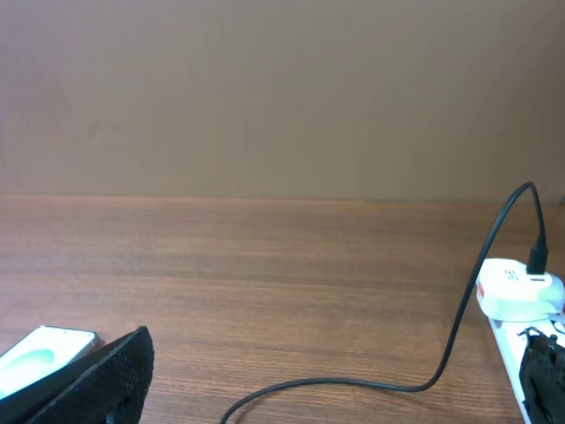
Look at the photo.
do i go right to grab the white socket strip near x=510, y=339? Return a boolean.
true

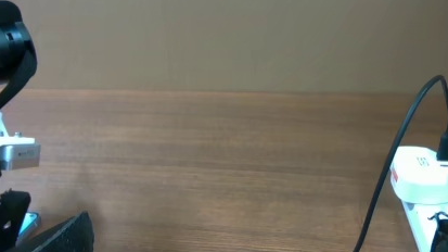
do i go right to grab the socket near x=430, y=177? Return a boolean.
true

